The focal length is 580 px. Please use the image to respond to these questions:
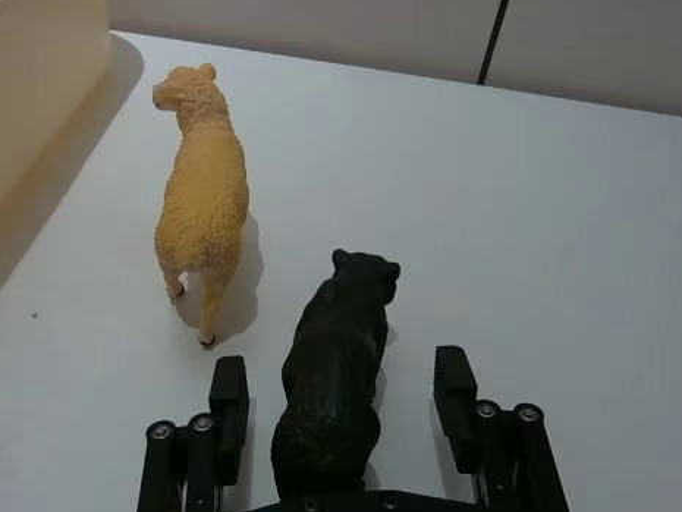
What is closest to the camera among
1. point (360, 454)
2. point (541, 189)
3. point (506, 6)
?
point (360, 454)

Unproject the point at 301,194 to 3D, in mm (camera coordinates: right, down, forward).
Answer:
(-19, -29, 274)

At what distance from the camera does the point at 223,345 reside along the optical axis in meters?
0.209

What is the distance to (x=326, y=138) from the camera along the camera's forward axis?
0.305m

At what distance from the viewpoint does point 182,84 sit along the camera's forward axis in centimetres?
20.5

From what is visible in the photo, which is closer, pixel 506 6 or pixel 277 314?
pixel 277 314

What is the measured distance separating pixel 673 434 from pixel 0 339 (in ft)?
0.789

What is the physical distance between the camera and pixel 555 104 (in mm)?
351

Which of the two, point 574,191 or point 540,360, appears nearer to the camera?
point 540,360

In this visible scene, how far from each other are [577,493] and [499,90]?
24.5 centimetres

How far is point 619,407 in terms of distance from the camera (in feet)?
0.702

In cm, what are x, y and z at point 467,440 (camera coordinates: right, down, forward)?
(3.3, 4.8, 15.1)

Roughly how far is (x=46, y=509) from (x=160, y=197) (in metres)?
0.137

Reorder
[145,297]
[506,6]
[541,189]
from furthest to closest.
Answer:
[506,6], [541,189], [145,297]

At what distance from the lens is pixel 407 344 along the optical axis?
0.732 ft

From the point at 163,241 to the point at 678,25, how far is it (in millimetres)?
312

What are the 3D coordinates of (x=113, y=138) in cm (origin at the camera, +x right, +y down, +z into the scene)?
(-11.2, -5.8, 28.1)

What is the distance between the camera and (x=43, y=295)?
0.694ft

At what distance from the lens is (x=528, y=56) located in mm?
352

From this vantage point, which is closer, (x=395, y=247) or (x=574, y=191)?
(x=395, y=247)

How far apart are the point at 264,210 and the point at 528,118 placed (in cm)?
17.4

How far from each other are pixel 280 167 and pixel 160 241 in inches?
4.51

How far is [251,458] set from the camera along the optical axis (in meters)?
0.184
